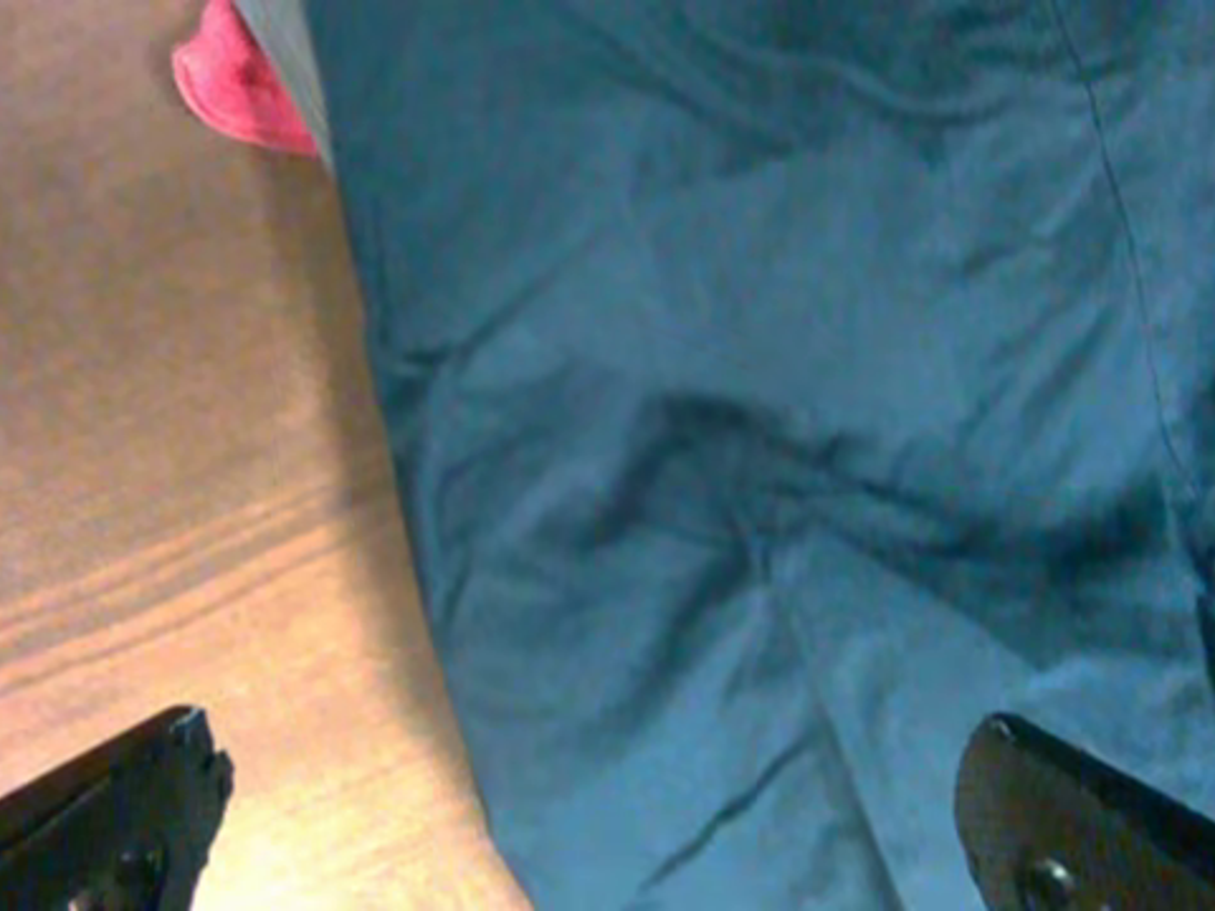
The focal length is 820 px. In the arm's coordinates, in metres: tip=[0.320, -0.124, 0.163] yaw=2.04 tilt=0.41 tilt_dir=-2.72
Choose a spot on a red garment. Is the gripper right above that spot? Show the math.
Red garment: pixel (231, 89)
Where the gripper would land: (579, 582)
Offset right in the image ≈ -0.106 m
Offset up in the image ≈ 0.142 m
Image right, in the arm's axes = (cos(yaw), sin(yaw)) = (cos(2.04), sin(2.04)) = (-0.452, 0.892)
Image up, in the arm's axes = (-sin(yaw), cos(yaw)) = (-0.892, -0.452)
Move = offset right × image right + offset up × image up = -0.106 × (-0.452, 0.892) + 0.142 × (-0.892, -0.452) = (-0.079, -0.159) m
New position = tip + move = (0.320, -0.124) + (-0.079, -0.159) = (0.241, -0.283) m
Length of the move = √((-0.079)² + (-0.159)²) = 0.178 m
Lined up (within 0.02 m)? 0.178 ≥ 0.02, so no
